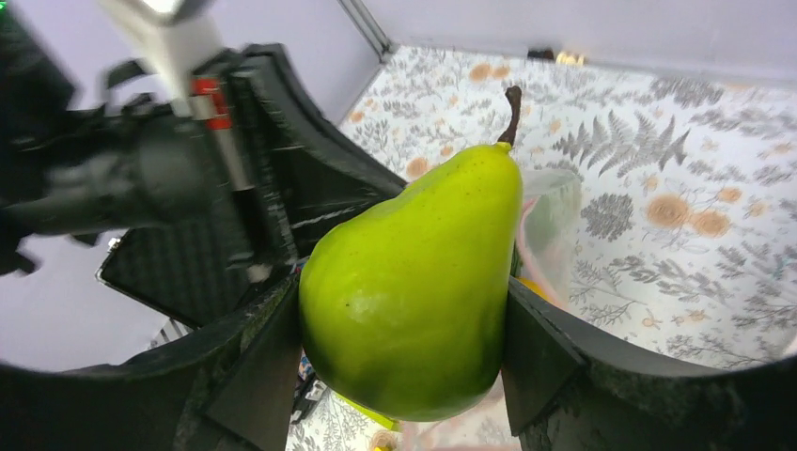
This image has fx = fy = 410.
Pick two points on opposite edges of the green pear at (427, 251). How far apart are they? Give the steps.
Physical size ~ 5.4 cm
Edge pixels: (322, 237), (510, 262)
Size in the image = sqrt((510 - 322)**2 + (262 - 237)**2) = 190 px
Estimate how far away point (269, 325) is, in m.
0.099
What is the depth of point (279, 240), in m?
0.201
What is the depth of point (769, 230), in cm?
39.3
